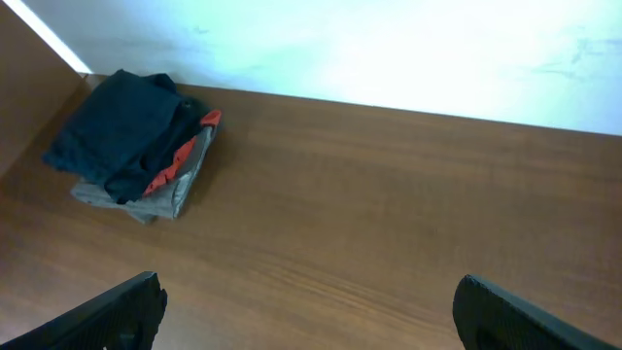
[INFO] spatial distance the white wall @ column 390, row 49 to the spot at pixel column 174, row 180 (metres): 0.50
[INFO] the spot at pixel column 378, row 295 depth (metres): 0.51
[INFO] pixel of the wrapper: Wrapper not visible
